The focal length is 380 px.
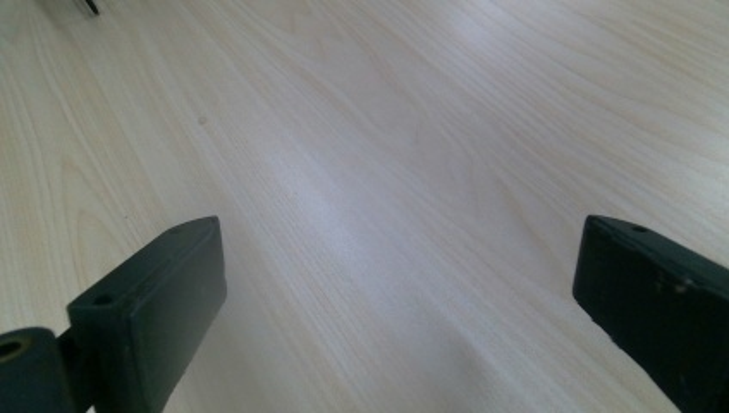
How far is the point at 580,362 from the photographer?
153mm

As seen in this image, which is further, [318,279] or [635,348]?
[318,279]

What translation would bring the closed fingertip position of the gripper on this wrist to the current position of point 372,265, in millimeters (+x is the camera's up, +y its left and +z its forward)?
(-22, 5, 66)

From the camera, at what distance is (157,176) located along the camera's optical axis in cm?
21.0

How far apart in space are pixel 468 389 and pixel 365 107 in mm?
160

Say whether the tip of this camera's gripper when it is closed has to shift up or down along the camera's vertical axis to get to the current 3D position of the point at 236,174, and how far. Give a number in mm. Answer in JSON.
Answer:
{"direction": "up", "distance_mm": 24}

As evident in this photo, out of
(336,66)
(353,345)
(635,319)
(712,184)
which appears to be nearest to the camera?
(635,319)

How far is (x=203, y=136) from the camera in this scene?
223 mm

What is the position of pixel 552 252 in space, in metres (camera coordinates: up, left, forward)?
(-0.022, -0.089, 0.176)

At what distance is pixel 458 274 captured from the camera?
0.174 meters

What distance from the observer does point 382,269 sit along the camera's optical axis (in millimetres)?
177

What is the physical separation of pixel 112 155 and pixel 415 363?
205 millimetres

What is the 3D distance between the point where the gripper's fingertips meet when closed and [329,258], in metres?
0.076

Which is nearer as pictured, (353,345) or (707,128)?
(353,345)

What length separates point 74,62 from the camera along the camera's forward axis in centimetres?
26.2

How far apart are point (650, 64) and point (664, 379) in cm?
23.7

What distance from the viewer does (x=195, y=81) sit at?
246mm

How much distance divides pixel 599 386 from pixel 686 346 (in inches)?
4.12

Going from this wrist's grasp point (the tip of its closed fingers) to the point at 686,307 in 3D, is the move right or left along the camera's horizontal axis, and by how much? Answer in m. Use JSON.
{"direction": "right", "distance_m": 0.046}

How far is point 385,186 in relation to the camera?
0.199 meters

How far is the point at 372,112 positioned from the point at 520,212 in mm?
101

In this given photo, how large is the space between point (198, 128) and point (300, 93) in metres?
0.065

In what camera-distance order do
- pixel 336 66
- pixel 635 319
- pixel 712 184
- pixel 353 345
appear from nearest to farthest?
pixel 635 319, pixel 353 345, pixel 712 184, pixel 336 66

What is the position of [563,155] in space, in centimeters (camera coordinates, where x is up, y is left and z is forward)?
(2.7, -10.8, 20.2)

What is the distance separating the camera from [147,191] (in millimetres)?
206

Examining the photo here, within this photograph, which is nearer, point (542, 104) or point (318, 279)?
point (318, 279)

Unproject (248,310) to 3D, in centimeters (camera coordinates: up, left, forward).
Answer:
(-4.8, 5.3, 17.1)
